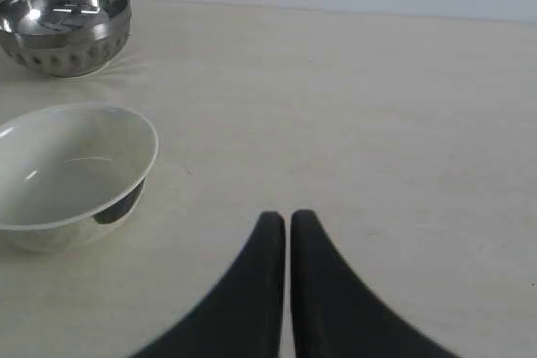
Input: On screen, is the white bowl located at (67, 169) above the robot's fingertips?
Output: yes
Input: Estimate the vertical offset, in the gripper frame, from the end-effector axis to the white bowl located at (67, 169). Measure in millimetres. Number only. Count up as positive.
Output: -100
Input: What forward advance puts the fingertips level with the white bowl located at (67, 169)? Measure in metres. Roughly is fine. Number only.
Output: 0.24
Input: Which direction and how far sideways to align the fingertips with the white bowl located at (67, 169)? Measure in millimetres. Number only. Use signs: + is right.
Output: -178
